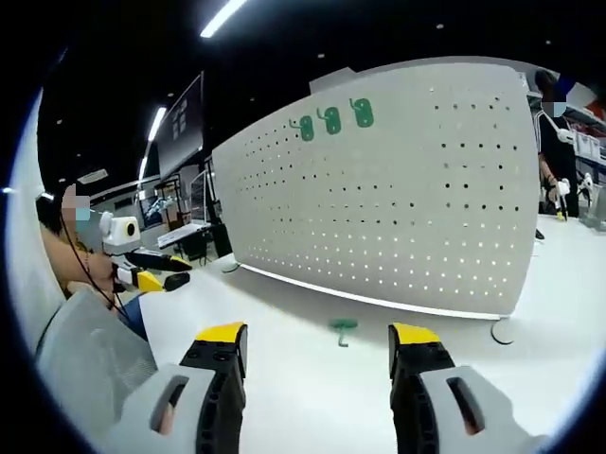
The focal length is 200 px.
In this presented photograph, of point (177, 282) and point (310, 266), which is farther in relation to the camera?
point (177, 282)

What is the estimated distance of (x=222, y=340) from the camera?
0.075m

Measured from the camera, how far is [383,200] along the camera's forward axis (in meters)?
0.272

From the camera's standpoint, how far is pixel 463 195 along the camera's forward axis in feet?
0.656

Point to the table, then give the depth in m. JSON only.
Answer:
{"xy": [312, 397], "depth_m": 0.176}

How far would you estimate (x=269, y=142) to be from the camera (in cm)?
36.4

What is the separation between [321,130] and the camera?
29.1cm

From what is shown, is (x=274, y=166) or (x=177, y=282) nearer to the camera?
(x=274, y=166)

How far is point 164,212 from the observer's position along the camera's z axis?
3860mm

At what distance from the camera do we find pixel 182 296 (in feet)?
1.446

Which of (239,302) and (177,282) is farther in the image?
(177,282)

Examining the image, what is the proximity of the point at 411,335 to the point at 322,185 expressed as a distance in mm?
278

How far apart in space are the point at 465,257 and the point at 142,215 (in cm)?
564.3

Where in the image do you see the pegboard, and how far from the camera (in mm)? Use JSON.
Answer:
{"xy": [398, 199], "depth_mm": 258}

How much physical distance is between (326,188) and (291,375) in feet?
0.942

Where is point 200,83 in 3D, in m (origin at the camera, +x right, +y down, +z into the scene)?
(-0.454, -0.593, 0.532)

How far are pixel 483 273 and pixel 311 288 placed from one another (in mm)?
338

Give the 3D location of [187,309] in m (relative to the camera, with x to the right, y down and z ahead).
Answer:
(-0.298, 0.183, 0.379)

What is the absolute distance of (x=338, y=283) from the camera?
14.74 inches
